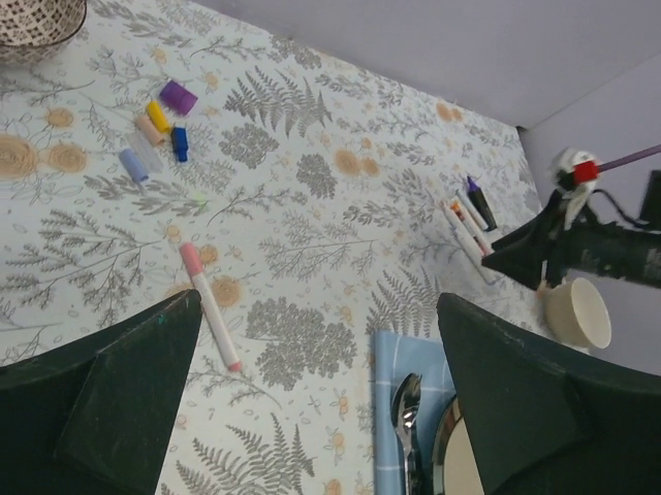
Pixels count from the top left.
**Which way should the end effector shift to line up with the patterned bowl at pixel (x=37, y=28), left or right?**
Left.

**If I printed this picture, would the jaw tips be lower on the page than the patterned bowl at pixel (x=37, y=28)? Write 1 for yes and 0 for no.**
1.

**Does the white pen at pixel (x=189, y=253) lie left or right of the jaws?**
Left.

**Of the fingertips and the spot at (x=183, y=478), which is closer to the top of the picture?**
The fingertips.

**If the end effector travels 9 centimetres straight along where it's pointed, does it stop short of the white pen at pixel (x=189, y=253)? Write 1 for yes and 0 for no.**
1

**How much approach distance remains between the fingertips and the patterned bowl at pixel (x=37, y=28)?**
28.9 centimetres.

